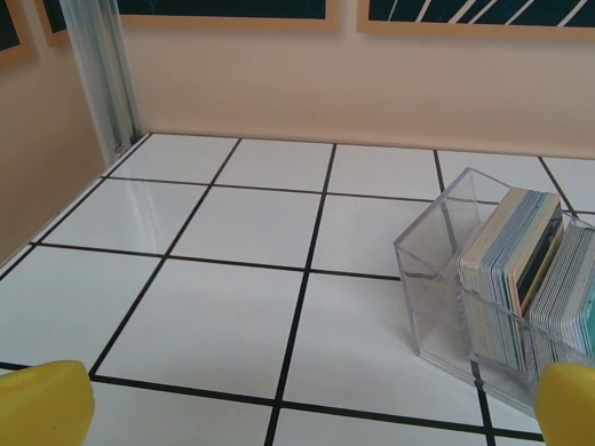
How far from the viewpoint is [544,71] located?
0.43m

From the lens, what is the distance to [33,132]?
1.319 ft

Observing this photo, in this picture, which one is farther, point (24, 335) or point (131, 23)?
point (131, 23)

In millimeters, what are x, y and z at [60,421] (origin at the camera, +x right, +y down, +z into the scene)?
(-44, 37, 85)

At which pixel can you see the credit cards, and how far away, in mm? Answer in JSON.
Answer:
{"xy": [532, 273], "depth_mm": 204}

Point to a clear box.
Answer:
(436, 273)

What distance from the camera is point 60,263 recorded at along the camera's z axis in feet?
1.03

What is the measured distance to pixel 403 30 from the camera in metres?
0.43

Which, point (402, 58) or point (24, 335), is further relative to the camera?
point (402, 58)

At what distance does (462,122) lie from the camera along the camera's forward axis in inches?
18.35

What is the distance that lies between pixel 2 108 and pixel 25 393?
37.1 cm

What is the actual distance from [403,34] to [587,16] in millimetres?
163

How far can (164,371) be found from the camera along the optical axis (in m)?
0.24

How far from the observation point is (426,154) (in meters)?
0.44

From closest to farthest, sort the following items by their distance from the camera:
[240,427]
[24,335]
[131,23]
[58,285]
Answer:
[240,427]
[24,335]
[58,285]
[131,23]

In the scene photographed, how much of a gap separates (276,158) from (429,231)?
0.743 feet

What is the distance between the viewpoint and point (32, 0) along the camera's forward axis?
0.40 meters

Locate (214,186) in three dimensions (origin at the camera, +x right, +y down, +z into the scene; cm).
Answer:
(-7.2, -3.1, 39.5)

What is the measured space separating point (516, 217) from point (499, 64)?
0.872 feet
